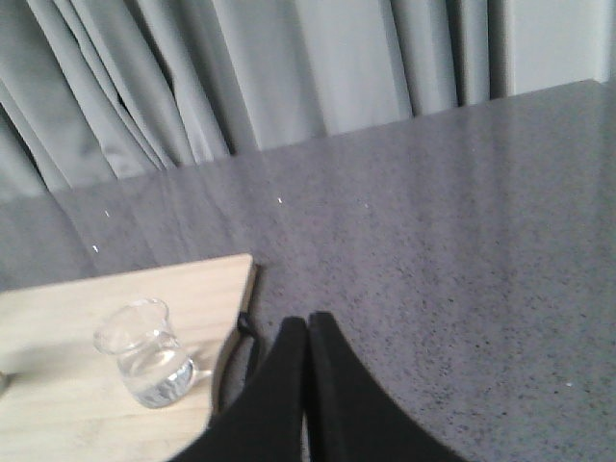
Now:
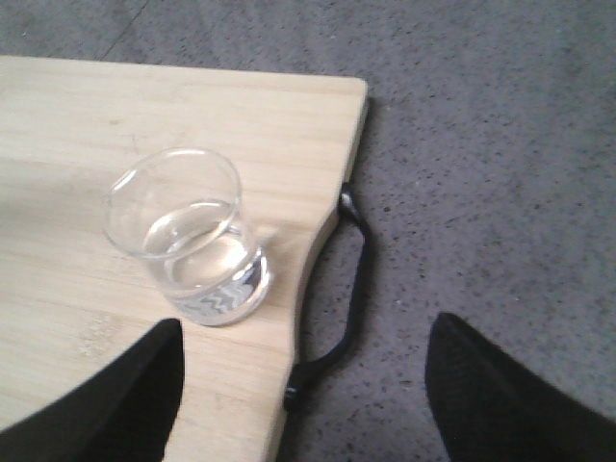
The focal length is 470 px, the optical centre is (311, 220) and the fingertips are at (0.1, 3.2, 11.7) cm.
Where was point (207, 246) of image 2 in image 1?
[156, 357]
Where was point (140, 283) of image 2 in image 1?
[113, 398]
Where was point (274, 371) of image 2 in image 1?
[201, 418]
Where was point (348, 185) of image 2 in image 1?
[245, 314]
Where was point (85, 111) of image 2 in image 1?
[69, 311]
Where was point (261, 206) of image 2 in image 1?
[188, 336]
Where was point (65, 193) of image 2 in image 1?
[60, 361]
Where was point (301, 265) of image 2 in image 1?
[215, 361]
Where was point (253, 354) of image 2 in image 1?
[187, 414]
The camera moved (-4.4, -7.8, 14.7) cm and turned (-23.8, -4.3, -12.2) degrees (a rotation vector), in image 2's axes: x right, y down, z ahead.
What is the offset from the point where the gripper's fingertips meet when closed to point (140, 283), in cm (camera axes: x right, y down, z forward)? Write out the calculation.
Same point in image 1: (113, 398)
Lens distortion: small
With the camera's turn undone = (113, 398) rotated by (23.8, 4.3, 12.2) degrees = (151, 156)
Parallax in y = 156 - 283 = -127 px
Pixels from centre = 156 - 220 = -64 px
Depth = (focal length × move down - pixels from centre × move ahead) / parallax = (470 × (-7.8) - (-64) × 14.7) / (-127) = (-3666 - (-940.8)) / (-127) = -2725.2 / (-127) = 21.5 cm
Right of the camera = (x - centre x) × depth / focal length = (140 - 311) × 21.5 / 470 = -7.8 cm
Down from the camera = (y - centre y) × depth / focal length = (283 - 220) × 21.5 / 470 = 2.9 cm
Offset = (right, down, depth) - fingertips = (-7.8, 2.9, 21.5) - (0.1, 3.2, 11.7) = (-7.9, -0.3, 9.8) cm
Between the fingers? no
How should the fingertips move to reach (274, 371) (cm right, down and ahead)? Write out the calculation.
Same point in image 1: (201, 418)
Lens distortion: small
With the camera's turn undone = (201, 418) rotated by (23.8, 4.3, 12.2) degrees = (228, 191)
Parallax in y = 191 - 371 = -180 px
Pixels from centre = 191 - 220 = -29 px
Depth = (focal length × move down - pixels from centre × move ahead) / parallax = (470 × (-7.8) - (-29) × 14.7) / (-180) = (-3666 - (-426.3)) / (-180) = -3239.7 / (-180) = 18.0 cm
Right of the camera = (x - centre x) × depth / focal length = (274 - 311) × 18.0 / 470 = -1.4 cm
Down from the camera = (y - centre y) × depth / focal length = (371 - 220) × 18.0 / 470 = 5.8 cm
Offset = (right, down, depth) - fingertips = (-1.4, 5.8, 18.0) - (0.1, 3.2, 11.7) = (-1.5, 2.6, 6.3) cm
Between the fingers? no
